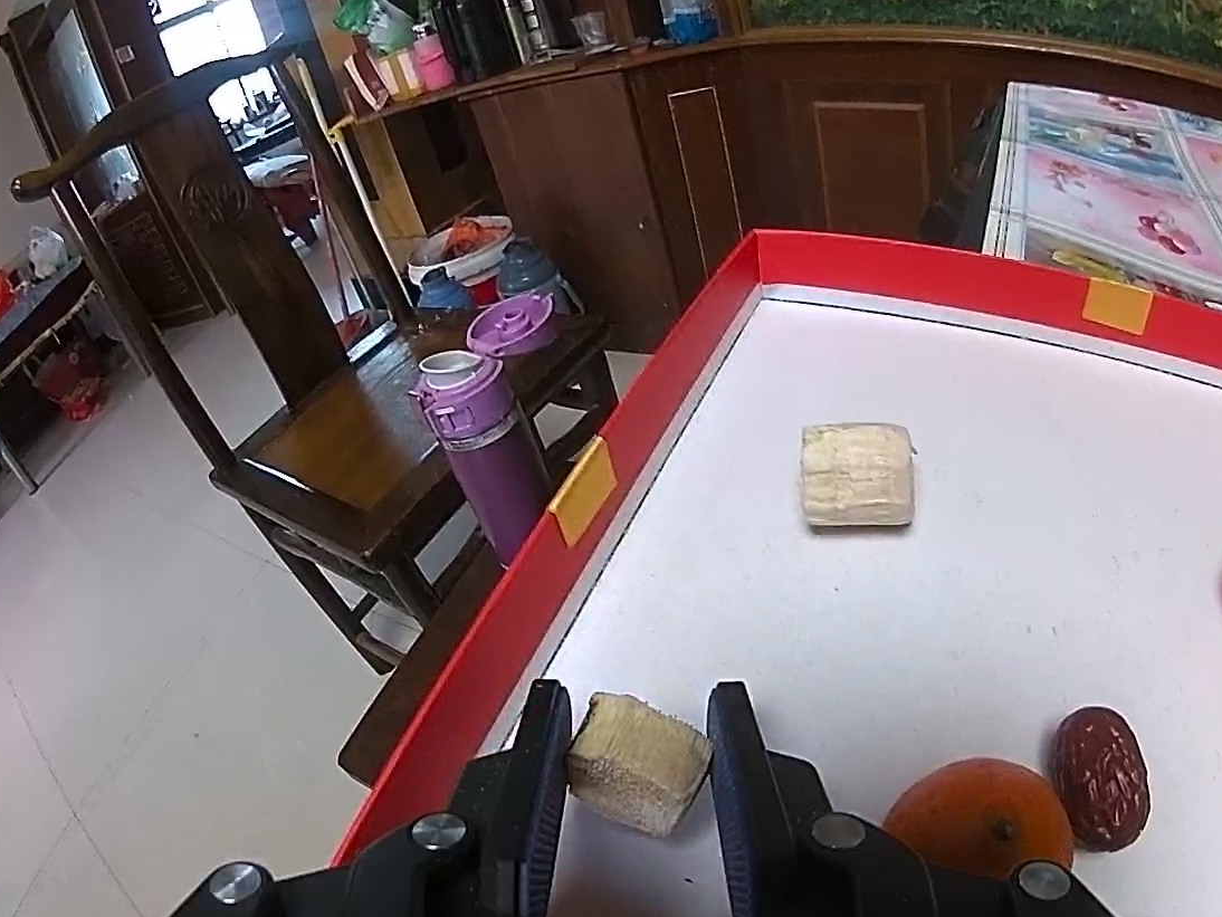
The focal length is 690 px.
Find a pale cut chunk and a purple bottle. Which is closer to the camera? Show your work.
Pale cut chunk: pixel (853, 465), depth ≈ 14.9 cm
Purple bottle: pixel (462, 393), depth ≈ 42.2 cm
Compare the depths: 14.9 < 42.2
Closer to the camera: pale cut chunk
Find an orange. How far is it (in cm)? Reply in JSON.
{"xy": [983, 818], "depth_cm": 8.5}
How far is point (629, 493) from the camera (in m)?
0.176
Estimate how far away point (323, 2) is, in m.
1.299
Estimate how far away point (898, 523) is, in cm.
15.5
